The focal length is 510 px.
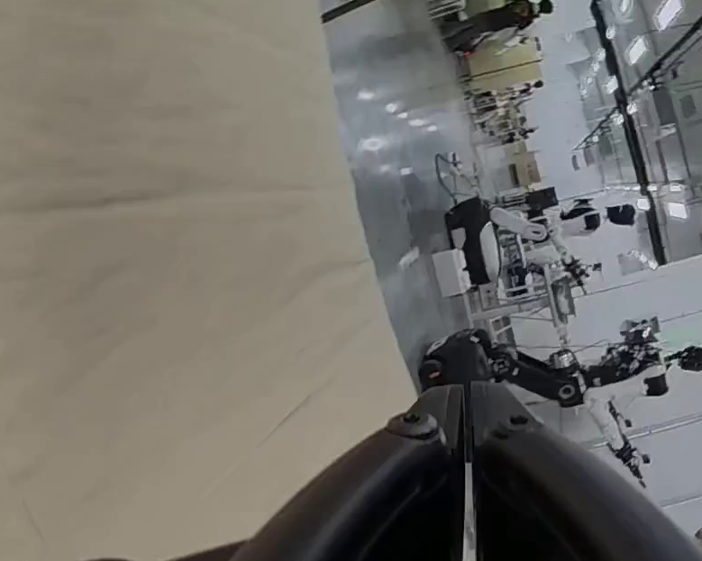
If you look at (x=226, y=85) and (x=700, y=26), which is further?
(x=700, y=26)

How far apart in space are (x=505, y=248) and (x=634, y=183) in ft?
13.288

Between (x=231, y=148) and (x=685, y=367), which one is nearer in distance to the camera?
(x=231, y=148)

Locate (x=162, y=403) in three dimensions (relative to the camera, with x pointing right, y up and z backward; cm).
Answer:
(-16.5, -11.0, -43.1)

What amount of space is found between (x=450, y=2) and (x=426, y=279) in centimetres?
454.7

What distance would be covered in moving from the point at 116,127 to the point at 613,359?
2592 mm

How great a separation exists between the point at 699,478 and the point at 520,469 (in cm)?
295.9

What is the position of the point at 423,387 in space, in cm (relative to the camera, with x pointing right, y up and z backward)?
(34.6, -54.9, -257.7)

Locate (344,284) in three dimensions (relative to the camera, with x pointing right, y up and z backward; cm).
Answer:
(-1.1, -0.6, -84.0)

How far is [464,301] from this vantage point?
13.090 feet

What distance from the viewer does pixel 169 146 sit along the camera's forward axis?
490mm

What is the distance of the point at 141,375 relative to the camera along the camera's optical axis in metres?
0.416

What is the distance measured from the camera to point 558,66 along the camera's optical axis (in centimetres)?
674.7

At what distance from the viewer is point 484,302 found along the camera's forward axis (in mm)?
4330

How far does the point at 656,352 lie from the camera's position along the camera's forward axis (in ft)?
7.443

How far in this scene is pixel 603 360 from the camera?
250.2cm

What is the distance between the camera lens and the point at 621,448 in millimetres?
2260

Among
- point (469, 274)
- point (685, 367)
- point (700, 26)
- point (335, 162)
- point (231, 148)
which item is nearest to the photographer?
point (231, 148)

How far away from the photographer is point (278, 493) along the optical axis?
1.795 feet

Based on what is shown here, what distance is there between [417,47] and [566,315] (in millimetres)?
2952

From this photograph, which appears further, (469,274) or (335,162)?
(469,274)

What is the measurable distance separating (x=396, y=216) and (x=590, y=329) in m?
3.564

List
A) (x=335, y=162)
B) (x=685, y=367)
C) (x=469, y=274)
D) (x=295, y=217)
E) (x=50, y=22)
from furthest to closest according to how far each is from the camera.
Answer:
(x=469, y=274) → (x=685, y=367) → (x=335, y=162) → (x=295, y=217) → (x=50, y=22)
